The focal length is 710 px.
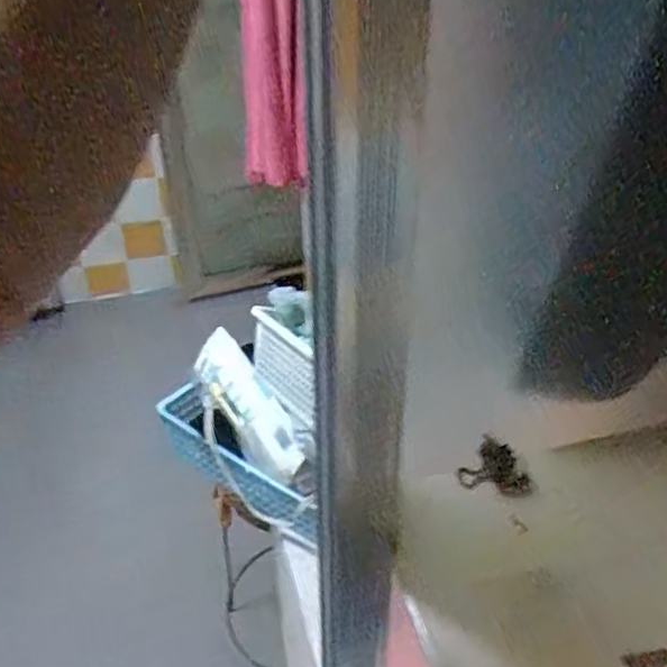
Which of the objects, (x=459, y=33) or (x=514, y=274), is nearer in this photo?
(x=459, y=33)

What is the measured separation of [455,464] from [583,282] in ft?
0.446

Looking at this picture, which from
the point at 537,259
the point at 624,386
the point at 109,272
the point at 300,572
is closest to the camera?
the point at 537,259

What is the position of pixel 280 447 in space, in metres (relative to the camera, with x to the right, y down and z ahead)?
(-0.065, 0.139, 0.872)

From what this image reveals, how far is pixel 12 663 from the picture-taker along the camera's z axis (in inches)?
60.50

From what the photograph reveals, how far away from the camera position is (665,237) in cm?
40.8

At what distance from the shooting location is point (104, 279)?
2.294 metres

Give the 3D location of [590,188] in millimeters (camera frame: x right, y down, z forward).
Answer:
(135, -77, 372)

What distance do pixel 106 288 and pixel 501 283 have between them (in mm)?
2144

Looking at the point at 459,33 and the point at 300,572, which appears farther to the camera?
the point at 300,572

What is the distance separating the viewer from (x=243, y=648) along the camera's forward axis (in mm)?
1513

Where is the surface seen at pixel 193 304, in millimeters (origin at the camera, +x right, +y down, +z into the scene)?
(-465, -95, 2385)

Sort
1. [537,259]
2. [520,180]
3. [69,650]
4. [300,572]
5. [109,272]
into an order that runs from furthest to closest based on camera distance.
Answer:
[109,272]
[69,650]
[300,572]
[537,259]
[520,180]

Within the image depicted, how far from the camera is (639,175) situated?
379 mm

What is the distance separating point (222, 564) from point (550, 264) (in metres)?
1.388

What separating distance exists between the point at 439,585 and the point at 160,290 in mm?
2117

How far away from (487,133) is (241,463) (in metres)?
0.665

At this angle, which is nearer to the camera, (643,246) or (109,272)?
(643,246)

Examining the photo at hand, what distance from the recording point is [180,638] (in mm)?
1558

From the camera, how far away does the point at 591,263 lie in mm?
403

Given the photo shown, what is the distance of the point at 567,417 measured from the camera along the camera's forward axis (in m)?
0.455

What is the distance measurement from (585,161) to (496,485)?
199 mm

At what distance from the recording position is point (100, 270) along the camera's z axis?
7.259ft
